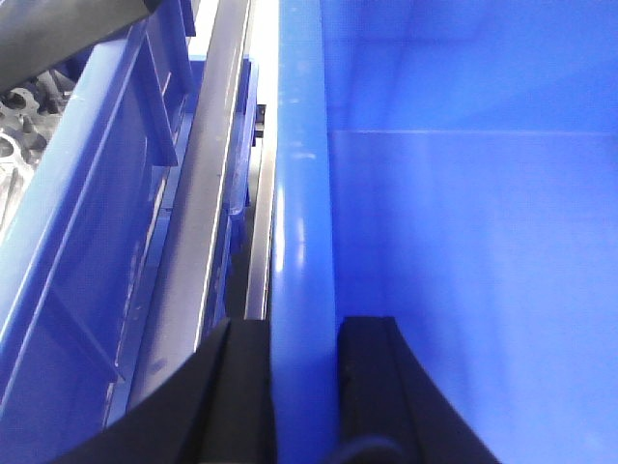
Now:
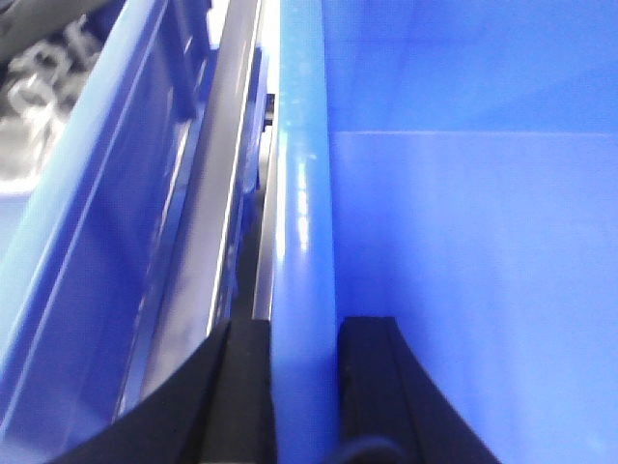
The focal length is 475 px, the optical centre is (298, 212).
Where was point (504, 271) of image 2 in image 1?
[502, 278]
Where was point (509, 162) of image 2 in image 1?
[507, 168]
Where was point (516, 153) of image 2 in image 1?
[514, 158]
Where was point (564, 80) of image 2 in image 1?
[563, 85]
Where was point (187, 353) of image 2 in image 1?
[183, 362]
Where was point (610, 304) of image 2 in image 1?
[609, 312]
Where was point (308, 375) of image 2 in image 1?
moved
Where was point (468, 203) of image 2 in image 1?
[466, 209]
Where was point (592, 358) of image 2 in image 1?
[591, 367]
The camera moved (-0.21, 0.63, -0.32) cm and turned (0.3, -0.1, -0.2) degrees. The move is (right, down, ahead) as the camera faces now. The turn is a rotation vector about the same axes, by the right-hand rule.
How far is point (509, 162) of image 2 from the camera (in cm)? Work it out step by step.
Match in image 1: (507, 168)
Lens distortion: small
With the camera's turn undone = (507, 168) rotated by (-0.3, 0.1, 0.2) degrees = (508, 171)
Disparity in y = 171 − 162 = 9 px, too small to triangulate
Depth by eye ≈ 32.4 cm
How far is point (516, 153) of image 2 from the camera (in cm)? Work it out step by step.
Match in image 1: (514, 158)
Lens distortion: small
With the camera's turn undone = (514, 158) rotated by (-0.3, 0.1, 0.2) degrees = (515, 161)
Disparity in y = 161 − 153 = 8 px, too small to triangulate
Depth by eye ≈ 32.8 cm
